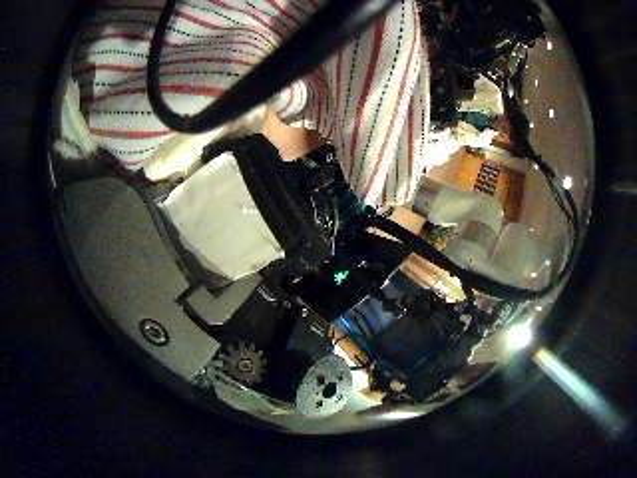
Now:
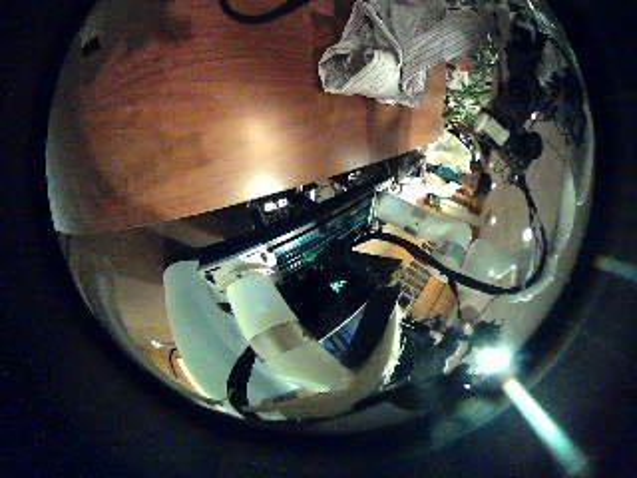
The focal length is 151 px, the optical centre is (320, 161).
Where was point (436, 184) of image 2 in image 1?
[470, 133]
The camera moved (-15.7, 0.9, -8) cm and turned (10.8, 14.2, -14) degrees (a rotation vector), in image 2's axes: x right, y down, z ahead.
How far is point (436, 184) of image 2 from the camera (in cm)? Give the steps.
In image 1: (470, 133)
Lens distortion: too large to triangulate
Estimated depth ≈ 100.0 cm
